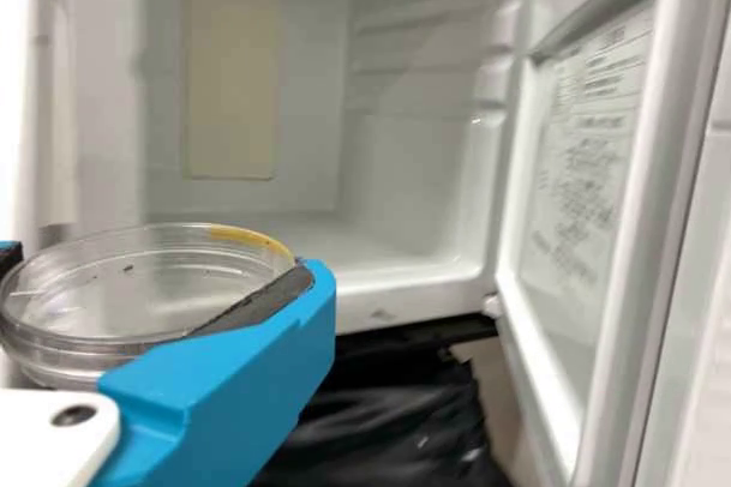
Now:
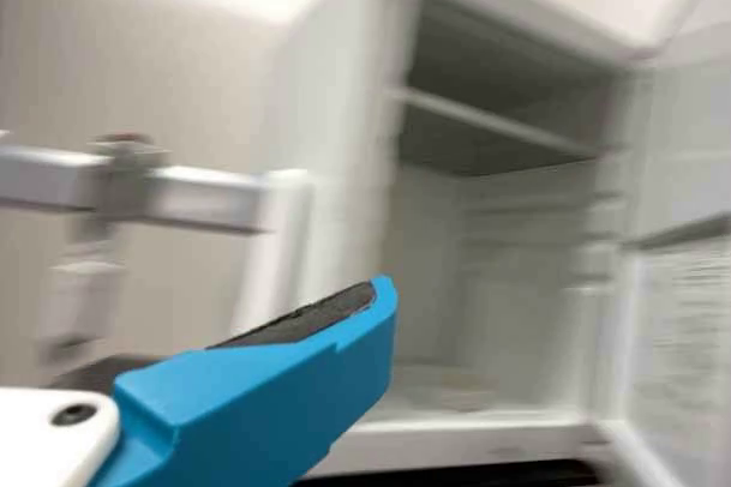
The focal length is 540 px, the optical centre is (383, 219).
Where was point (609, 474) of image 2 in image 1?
[498, 332]
